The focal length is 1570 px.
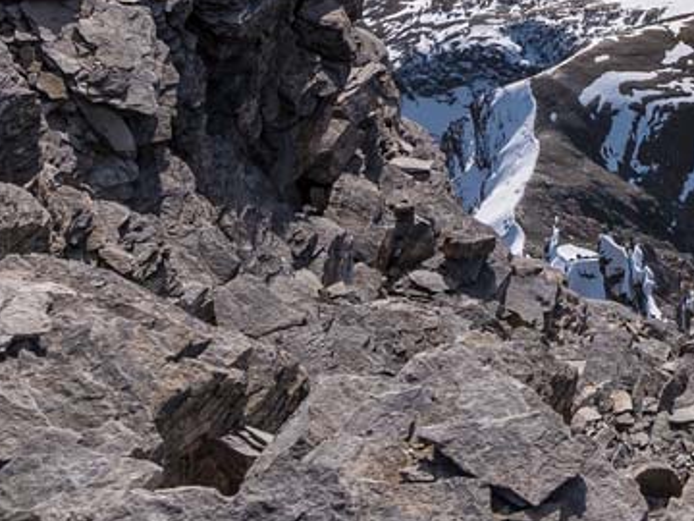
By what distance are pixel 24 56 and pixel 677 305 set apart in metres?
45.8

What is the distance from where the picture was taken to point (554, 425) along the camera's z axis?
7.46 metres

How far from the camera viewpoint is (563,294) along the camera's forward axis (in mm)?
17317

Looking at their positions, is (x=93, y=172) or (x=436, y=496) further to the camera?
(x=93, y=172)

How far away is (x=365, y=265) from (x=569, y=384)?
6747 mm

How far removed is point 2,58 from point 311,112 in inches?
198

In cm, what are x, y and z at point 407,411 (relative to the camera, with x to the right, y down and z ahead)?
(31, 71, 771)

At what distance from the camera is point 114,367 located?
8084 millimetres

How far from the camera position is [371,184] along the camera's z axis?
62.0 ft

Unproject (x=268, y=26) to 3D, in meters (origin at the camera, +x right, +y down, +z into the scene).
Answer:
(-0.67, -2.44, 17.69)

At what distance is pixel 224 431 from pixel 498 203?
2749 inches

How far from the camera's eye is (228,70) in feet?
56.7

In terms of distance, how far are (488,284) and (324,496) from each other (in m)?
10.9

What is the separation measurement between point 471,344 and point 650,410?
118 cm

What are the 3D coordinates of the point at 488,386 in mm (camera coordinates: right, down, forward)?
(694, 620, 7921)

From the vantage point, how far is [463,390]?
311 inches

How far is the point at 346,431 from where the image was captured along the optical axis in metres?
7.65

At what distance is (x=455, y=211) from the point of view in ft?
64.6

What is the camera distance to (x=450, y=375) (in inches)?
322
